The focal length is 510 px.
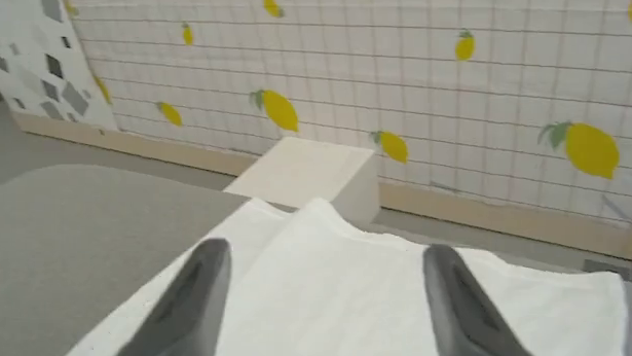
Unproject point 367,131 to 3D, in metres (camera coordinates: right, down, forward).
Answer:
(0.102, -0.090, 1.006)

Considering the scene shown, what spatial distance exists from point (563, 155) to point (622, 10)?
0.235 metres

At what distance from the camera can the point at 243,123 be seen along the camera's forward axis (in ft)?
3.849

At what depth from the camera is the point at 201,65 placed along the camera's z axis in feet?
3.737

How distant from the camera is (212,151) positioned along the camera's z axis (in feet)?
4.213

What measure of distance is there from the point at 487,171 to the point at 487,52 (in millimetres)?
216

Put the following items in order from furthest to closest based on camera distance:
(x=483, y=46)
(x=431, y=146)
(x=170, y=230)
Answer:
1. (x=431, y=146)
2. (x=483, y=46)
3. (x=170, y=230)

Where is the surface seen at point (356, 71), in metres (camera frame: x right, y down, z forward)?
(0.075, -0.194, 0.949)

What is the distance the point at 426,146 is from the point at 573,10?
33.0 cm

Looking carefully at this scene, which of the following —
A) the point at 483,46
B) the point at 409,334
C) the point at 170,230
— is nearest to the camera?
the point at 409,334

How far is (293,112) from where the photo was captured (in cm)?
107.9

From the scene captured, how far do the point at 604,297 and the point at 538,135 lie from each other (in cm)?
52.9

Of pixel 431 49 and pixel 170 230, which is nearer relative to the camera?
pixel 170 230

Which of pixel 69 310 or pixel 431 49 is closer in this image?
pixel 69 310

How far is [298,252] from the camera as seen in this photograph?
432mm

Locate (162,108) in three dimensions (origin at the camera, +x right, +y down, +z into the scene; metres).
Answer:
(-0.387, -0.174, 1.291)

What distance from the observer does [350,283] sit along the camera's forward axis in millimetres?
391

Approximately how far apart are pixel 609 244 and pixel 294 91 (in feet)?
2.113

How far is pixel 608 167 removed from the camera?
0.802 metres

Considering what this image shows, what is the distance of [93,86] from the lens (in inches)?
54.59

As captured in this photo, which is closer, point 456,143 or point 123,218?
point 123,218

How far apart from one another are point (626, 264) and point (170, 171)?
3.513ft

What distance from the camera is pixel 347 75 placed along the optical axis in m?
0.963
